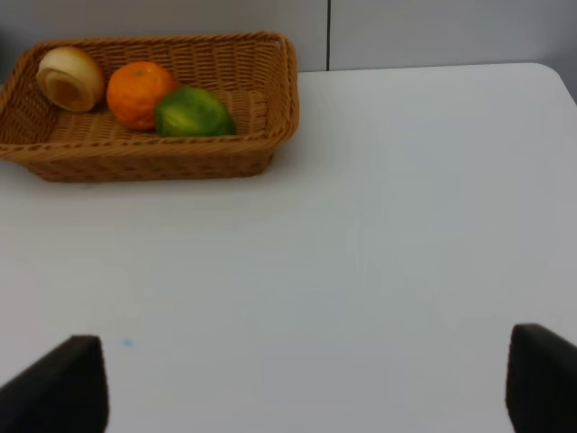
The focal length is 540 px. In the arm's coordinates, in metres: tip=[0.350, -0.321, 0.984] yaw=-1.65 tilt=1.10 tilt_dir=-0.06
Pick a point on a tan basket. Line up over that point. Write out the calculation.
Tan basket: pixel (153, 162)
Spot straight below the gripper: below the picture
Offset right in the picture ≈ -0.139 m
Offset up in the picture ≈ 0.320 m
Picture right, in the arm's axes = (cos(yaw), sin(yaw)) = (cos(-1.65), sin(-1.65)) = (-0.079, -0.997)
Picture up, in the arm's axes = (-sin(yaw), cos(yaw)) = (0.997, -0.079)
Move = offset right × picture right + offset up × picture up = -0.139 × (-0.079, -0.997) + 0.320 × (0.997, -0.079) = (0.330, 0.113) m
New position = tip + move = (0.350, -0.321) + (0.330, 0.113) = (0.680, -0.208) m
Distance to move = √(0.330² + 0.113²) = 0.349 m
Lined up before moving (within 0.02 m)? 0.349 ≥ 0.02, so no
